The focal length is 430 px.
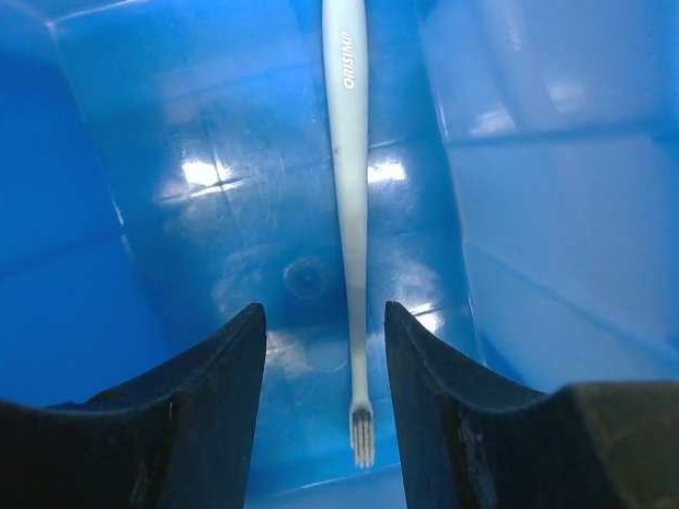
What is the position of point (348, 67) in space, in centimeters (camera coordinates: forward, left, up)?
(14.5, -0.3, 6.3)

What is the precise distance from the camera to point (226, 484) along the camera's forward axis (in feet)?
0.315

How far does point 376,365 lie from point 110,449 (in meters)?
0.135

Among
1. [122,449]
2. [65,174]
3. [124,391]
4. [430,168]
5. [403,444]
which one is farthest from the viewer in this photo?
[430,168]

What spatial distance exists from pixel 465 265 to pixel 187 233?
0.107 metres

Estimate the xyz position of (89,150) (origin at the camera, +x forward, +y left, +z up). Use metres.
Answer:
(0.150, 0.088, 0.036)

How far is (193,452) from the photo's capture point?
76mm

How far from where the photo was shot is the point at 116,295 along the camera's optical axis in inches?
5.83

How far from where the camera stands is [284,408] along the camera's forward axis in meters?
0.179

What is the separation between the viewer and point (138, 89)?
14.9cm

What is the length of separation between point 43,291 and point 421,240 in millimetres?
124

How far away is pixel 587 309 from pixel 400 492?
5.05 inches

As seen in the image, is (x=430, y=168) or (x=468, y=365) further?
(x=430, y=168)

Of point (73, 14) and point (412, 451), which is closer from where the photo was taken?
point (412, 451)

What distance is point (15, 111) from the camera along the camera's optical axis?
4.72 inches

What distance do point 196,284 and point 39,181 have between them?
62 mm

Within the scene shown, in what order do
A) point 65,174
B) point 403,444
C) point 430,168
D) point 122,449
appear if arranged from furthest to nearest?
point 430,168 → point 65,174 → point 403,444 → point 122,449

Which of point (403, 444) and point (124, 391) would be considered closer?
point (124, 391)

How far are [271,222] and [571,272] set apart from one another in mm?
104

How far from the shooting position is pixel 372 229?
16.5cm

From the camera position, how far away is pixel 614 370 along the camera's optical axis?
8.6cm

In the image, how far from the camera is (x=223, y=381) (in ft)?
0.315

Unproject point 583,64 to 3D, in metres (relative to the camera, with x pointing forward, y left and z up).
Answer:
(0.074, -0.042, 0.033)
